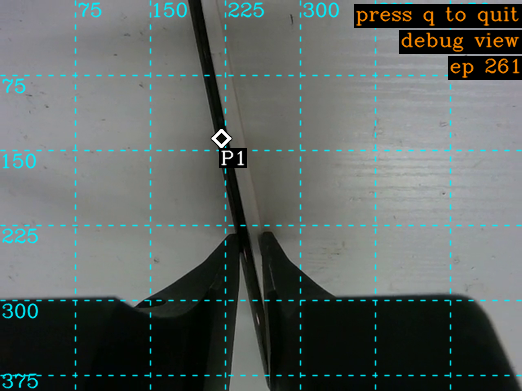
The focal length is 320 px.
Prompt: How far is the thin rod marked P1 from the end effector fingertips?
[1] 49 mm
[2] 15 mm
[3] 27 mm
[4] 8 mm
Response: [1] 49 mm

